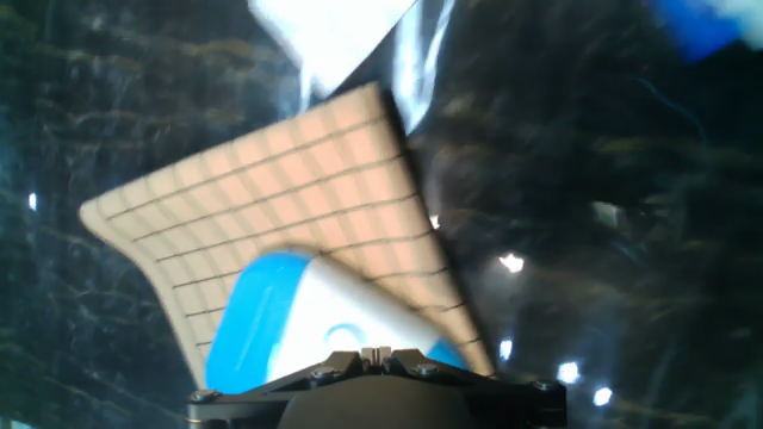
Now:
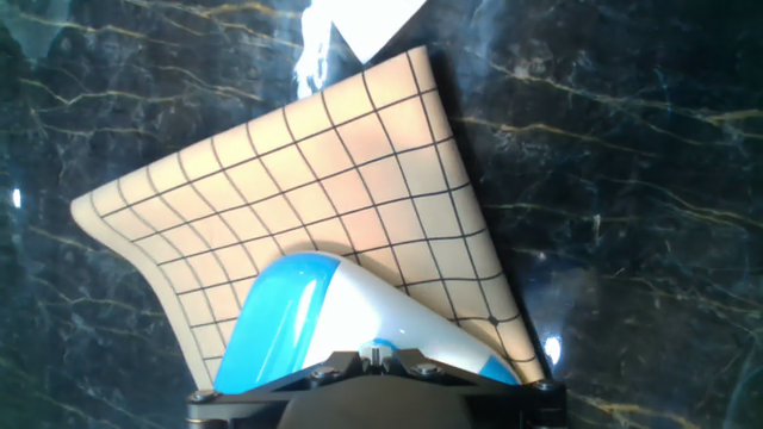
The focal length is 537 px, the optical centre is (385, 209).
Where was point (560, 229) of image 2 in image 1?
[493, 231]
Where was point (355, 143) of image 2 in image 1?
[322, 160]
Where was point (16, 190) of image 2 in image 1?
[32, 194]
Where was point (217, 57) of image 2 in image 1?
[206, 86]
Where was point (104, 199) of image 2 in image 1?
[108, 204]
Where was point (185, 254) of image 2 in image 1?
[179, 252]
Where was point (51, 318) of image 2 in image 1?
[60, 309]
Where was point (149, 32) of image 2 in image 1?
[146, 64]
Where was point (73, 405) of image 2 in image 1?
[79, 388]
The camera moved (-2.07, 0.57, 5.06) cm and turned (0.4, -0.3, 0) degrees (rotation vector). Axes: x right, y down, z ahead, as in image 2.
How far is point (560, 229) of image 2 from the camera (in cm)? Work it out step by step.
Same point in image 1: (493, 231)
Lens distortion: small
With the camera's turn undone = (493, 231) rotated by (-0.4, 0.3, 0) degrees = (496, 235)
Disparity in x = 496 − 560 = -64 px
Pixels from centre = 496 − 385 = 111 px
Depth = (focal length × move right − pixels from centre × move ahead) ÷ disparity = (537 × (-2.07) − 111 × 5.06) ÷ (-64) = (-1111.59 − 561.66) ÷ (-64) = -1673.25 ÷ (-64) = 26.1 cm
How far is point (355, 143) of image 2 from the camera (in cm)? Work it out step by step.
Same point in image 1: (322, 160)
Lens distortion: small
With the camera's turn undone = (322, 160) rotated by (-0.4, 0.3, 0) degrees = (325, 164)
Disparity in x = 325 − 355 = -30 px
Pixels from centre = 325 − 385 = -60 px
Depth = (focal length × move right − pixels from centre × move ahead) ÷ disparity = (537 × (-2.07) − (-60) × 5.06) ÷ (-30) = (-1111.59 − (-303.6)) ÷ (-30) = -807.99 ÷ (-30) = 26.9 cm
